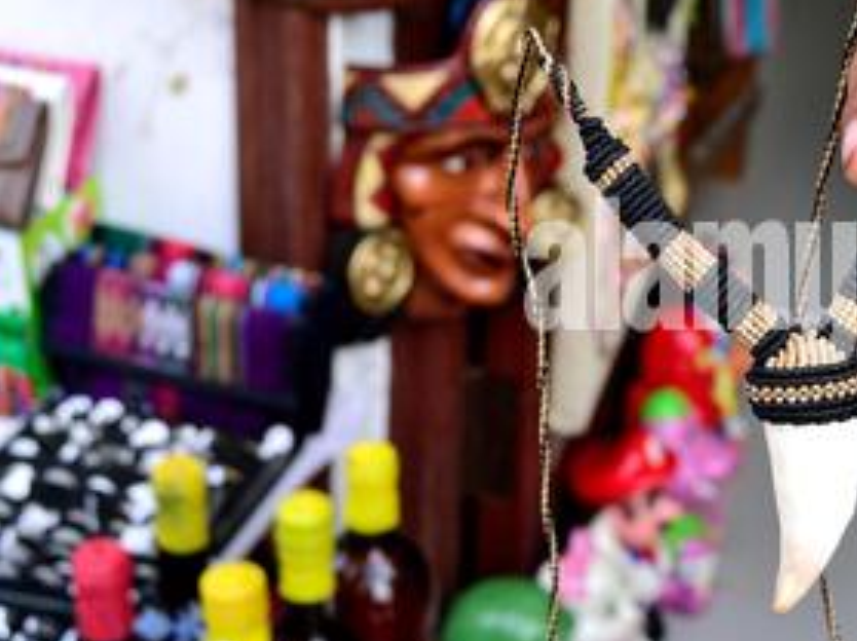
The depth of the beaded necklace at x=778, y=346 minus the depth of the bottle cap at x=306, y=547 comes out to -0.44 m.
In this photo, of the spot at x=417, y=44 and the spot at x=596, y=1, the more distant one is the spot at x=596, y=1.
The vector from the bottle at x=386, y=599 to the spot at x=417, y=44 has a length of 0.33 m.
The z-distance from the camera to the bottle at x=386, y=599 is 1.37 m.
